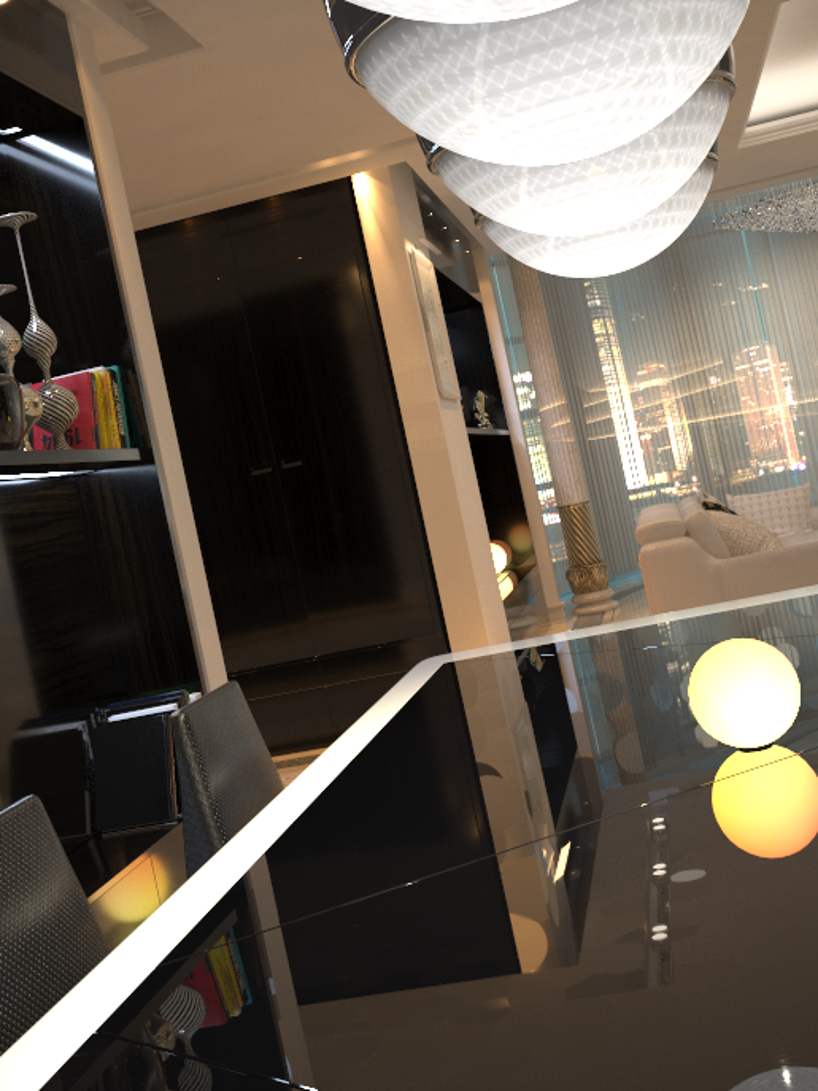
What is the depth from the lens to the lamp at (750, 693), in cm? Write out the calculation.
Edge pixels: (687, 693), (800, 693)
Physical size across the line of sight ~ 13.0 cm
Size in pixels = 800 - 687 = 113 px
Focal length ~ 1410 px
Distance = focal length * physical size / size in pixels = 1410 * 13.0 / 113 = 162.2 cm
